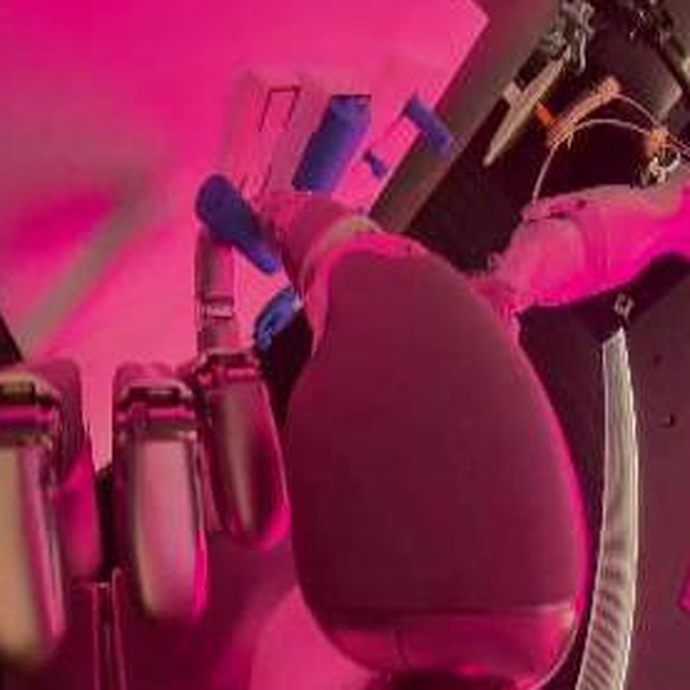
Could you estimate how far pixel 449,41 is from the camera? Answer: 23.1 cm.
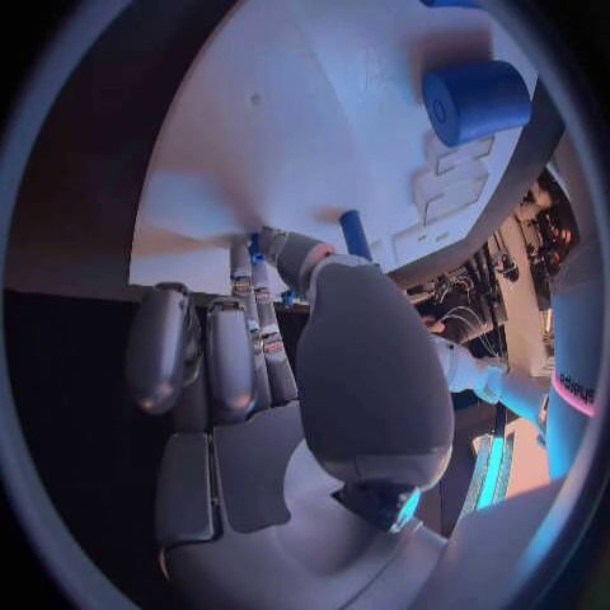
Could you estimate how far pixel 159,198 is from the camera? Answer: 7.4 cm.
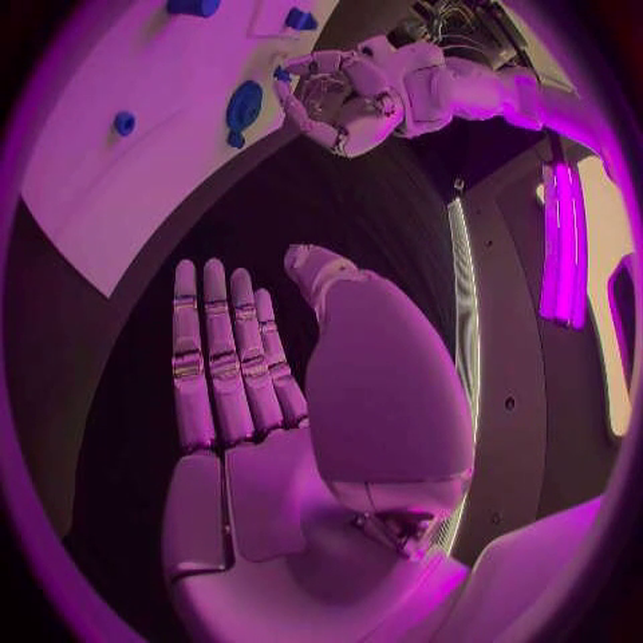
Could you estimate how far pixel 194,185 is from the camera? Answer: 19.0 cm.
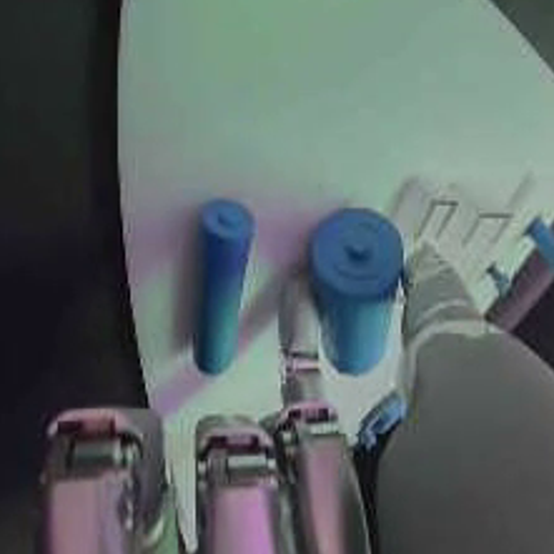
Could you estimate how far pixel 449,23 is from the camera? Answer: 9.5 cm.
